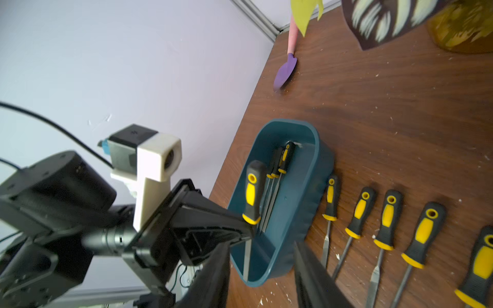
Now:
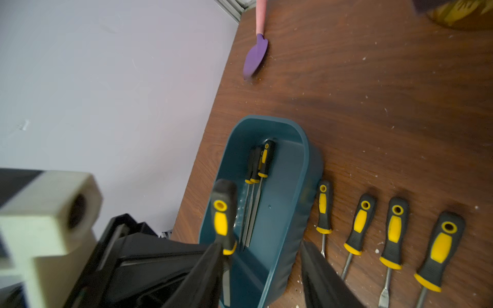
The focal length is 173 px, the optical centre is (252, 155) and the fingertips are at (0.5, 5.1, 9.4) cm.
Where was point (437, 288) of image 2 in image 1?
[420, 265]
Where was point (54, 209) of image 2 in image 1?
[162, 151]
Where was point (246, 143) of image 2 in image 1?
[270, 143]
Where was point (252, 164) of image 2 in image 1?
[273, 161]
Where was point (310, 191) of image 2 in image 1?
[320, 183]
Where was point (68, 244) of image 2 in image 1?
[162, 176]
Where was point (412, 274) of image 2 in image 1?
[400, 254]
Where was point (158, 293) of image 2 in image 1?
[199, 236]
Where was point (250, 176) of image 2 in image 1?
[271, 171]
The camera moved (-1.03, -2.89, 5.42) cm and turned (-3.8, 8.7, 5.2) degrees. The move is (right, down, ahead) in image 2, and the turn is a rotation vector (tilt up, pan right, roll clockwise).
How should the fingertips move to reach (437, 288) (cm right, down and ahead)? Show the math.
Same point in image 1: (420, 265)
Lens distortion: small
Without the rotation = (420, 265) rotated by (3.8, -8.7, -5.2) degrees = (378, 226)
Shift in y = 226 - 288 = -62 px
Pixels from centre = 226 - 155 = 71 px
Depth = (focal length * move down - pixels from centre * move ahead) / shift = (173 * (-2.89) - 71 * 5.42) / (-62) = (-499.97 - 384.82) / (-62) = -884.79 / (-62) = 14.3 cm
Right of the camera: about 15.4 cm
Down from the camera: about 10.4 cm
From the fingertips = (right, down, depth) - fingertips = (15.4, 10.4, 14.3) - (0.5, 5.1, 9.4) = (14.9, 5.3, 4.9) cm
Would closing now pinch that exact spot? no
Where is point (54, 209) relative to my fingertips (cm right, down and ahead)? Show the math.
Same point in image 1: (162, 151)
Lens distortion: small
Without the rotation = (162, 151) rotated by (3.8, -8.7, -5.2) degrees = (125, 149)
Shift in x = 125 - 54 = 71 px
Pixels from centre = 125 - 252 = -127 px
Depth = (focal length * move right - pixels from centre * move ahead) / shift = (173 * (-1.03) - (-127) * 5.42) / 71 = (-178.19 - (-688.34)) / 71 = 510.15 / 71 = 7.2 cm
Right of the camera: about -8.3 cm
Down from the camera: about 2.1 cm
From the fingertips = (right, down, depth) - fingertips = (-8.3, 2.1, 7.2) - (0.5, 5.1, 9.4) = (-8.8, -3.0, -2.2) cm
Would closing now pinch that exact spot? no
